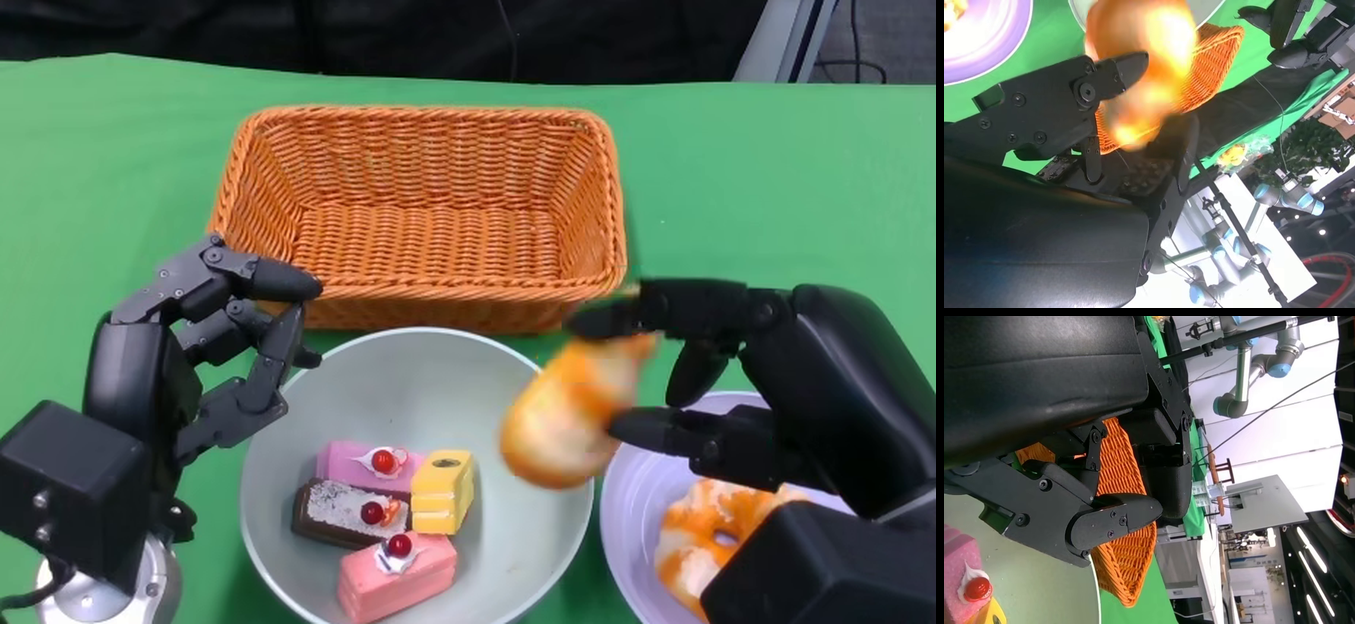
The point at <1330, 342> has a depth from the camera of five feet.
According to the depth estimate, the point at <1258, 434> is six feet from the camera.
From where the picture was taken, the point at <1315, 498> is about seven feet away.
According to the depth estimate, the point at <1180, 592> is four feet from the camera.
